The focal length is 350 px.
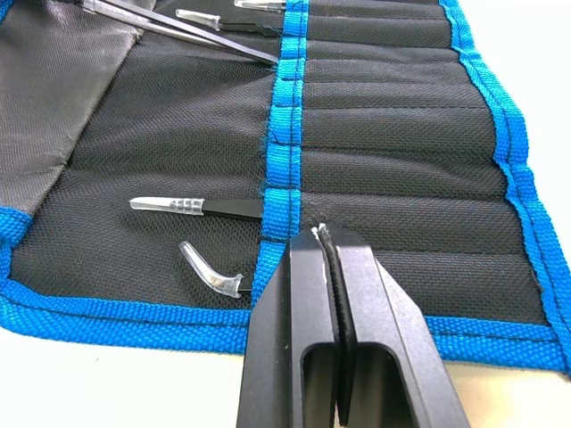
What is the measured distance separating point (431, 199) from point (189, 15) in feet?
0.49

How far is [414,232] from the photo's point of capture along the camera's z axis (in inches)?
4.15

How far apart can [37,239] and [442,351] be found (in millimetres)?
121

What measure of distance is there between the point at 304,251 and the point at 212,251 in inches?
1.50

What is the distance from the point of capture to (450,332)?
8.9cm

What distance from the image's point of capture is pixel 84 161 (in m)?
0.13

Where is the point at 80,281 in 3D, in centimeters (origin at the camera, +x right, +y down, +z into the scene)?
(-5.9, 2.0, 10.0)

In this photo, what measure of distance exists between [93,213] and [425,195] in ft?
0.35

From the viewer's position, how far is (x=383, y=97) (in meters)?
0.13

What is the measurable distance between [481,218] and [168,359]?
3.94 inches

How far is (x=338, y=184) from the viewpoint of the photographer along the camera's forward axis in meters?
0.11

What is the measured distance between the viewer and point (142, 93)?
0.503ft

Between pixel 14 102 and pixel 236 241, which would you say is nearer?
pixel 236 241

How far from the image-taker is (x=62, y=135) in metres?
0.14

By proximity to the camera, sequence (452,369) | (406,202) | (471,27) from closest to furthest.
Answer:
(452,369)
(406,202)
(471,27)

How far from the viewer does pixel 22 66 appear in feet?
0.49

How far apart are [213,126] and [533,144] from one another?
11.5 centimetres

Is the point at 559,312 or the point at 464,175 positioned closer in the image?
the point at 559,312

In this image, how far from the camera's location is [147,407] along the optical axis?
87 mm

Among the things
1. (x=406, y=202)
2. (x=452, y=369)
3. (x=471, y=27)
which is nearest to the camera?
(x=452, y=369)

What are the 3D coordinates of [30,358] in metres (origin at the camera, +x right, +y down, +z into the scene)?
(-0.068, 0.039, 0.092)

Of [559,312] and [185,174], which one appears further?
[185,174]

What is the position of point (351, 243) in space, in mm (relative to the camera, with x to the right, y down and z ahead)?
(15, 7, 78)
